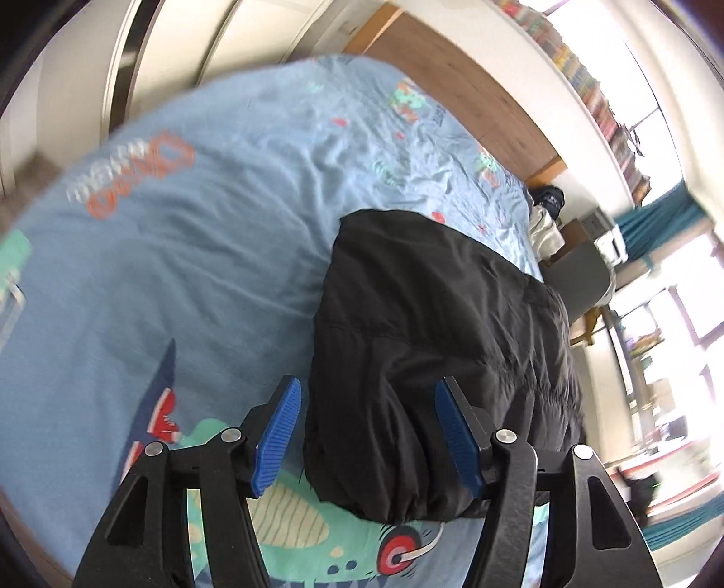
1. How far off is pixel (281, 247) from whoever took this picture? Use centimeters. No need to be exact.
33
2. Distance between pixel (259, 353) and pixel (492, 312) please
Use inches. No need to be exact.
9
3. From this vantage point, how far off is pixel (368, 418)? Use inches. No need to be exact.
7
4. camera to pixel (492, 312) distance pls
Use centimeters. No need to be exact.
26
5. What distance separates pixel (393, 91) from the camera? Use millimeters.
1003
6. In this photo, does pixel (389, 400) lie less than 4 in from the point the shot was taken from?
no
